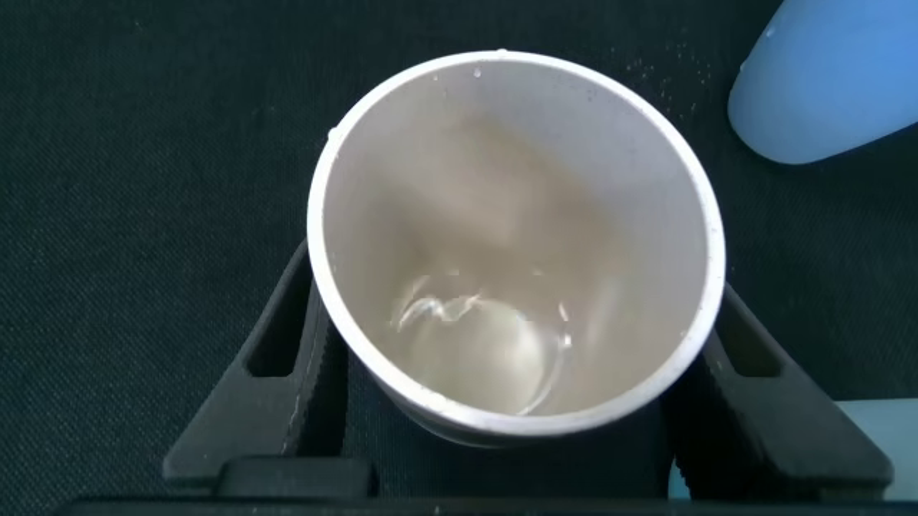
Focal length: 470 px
**Question:** Looking at the cup seen at (514,230), how wide is it? A rough figure will do. Don't use digits.
**Answer:** seven centimetres

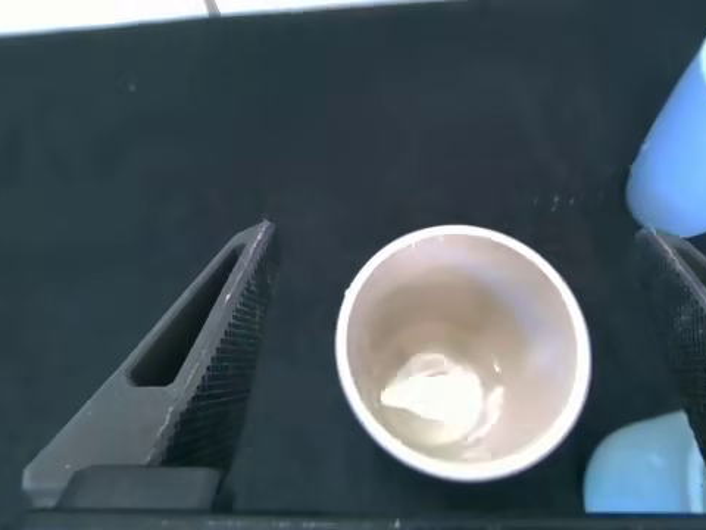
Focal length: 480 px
**Question:** Looking at the beige cup, how wide is it? A rough figure will do. Don't use digits.
**Answer:** eight centimetres

